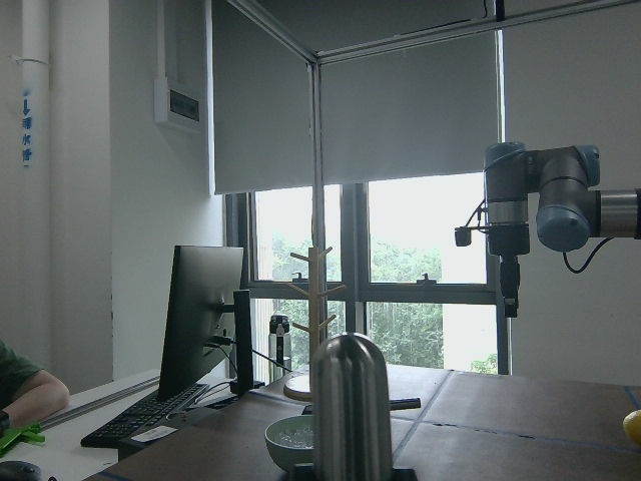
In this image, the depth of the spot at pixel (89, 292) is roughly two hundred twelve centimetres.
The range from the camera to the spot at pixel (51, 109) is two hundred twenty-two centimetres.
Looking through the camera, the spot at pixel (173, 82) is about two hundred forty-eight centimetres away.
